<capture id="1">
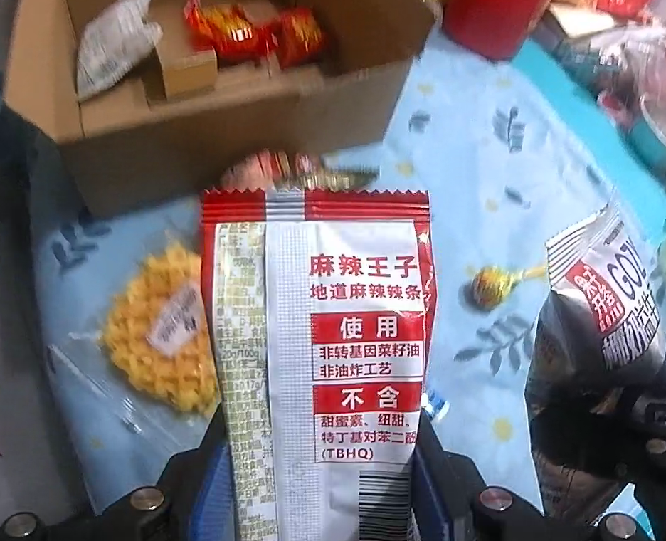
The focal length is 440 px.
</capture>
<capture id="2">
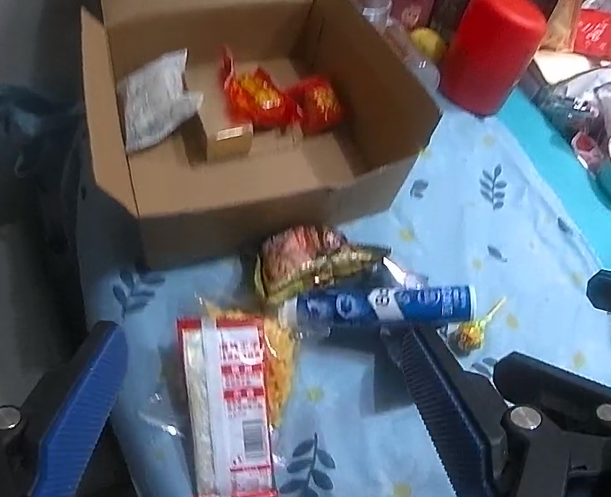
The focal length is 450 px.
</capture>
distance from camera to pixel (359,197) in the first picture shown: 109 mm.
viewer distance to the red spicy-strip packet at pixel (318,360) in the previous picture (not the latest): 100 mm.
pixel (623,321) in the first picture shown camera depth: 99 mm.
